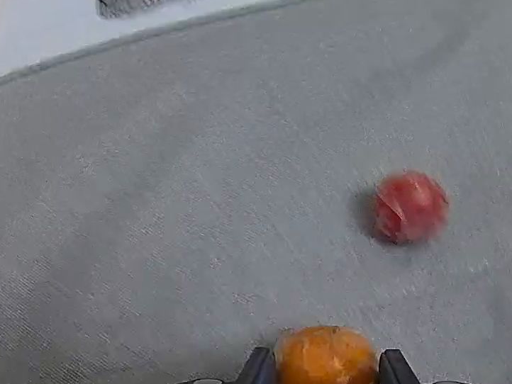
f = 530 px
Does a push to the left in the image carry the orange fruit at <328, 365> away from or toward the red fruit at <410, 205>? -> away from
Viewing this photo upside down, on which side of the red fruit at <410, 205> does the orange fruit at <328, 365> appear: left or right? -> right
